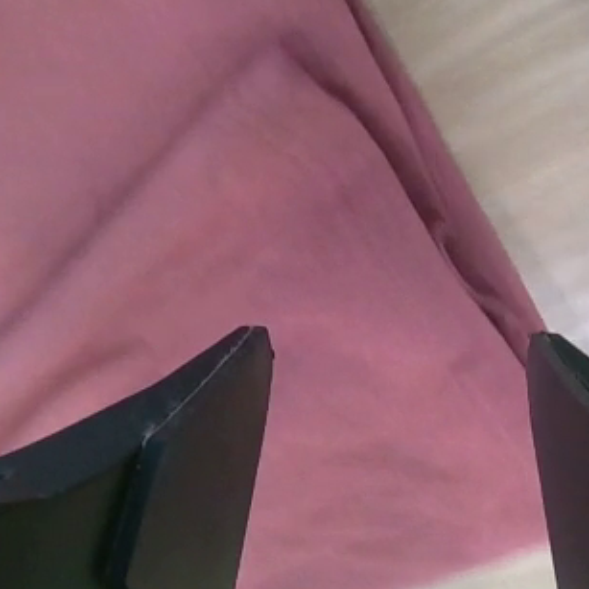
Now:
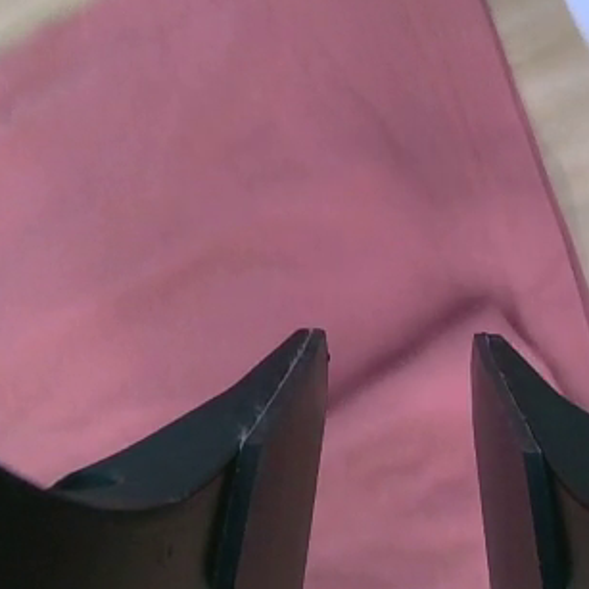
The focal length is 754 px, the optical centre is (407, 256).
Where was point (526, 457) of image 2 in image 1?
on the gripper
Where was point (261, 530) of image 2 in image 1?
on the gripper
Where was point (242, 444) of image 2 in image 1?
on the gripper
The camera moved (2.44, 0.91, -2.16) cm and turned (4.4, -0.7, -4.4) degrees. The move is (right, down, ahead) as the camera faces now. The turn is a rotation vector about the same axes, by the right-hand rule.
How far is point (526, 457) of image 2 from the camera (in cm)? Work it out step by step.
In image 1: it moves with the camera, so can't triangulate
Estimated depth ≈ 8.3 cm
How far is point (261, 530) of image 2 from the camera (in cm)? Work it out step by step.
In image 1: it moves with the camera, so can't triangulate
Estimated depth ≈ 8.6 cm
